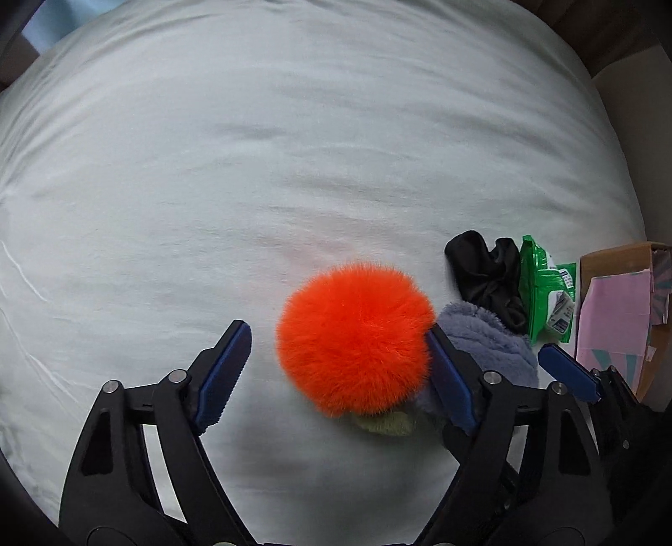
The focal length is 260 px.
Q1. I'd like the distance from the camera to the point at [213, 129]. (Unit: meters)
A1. Depth: 0.150 m.

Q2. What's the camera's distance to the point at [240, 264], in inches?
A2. The depth is 5.7 in.

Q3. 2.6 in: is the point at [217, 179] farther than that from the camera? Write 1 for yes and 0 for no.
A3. 1

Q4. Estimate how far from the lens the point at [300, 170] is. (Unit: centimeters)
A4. Somewhere near 15.6 cm.

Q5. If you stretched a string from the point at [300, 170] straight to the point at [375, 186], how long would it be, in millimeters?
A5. My estimate is 50 mm.

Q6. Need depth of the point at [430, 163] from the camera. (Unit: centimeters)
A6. 17.1 cm.

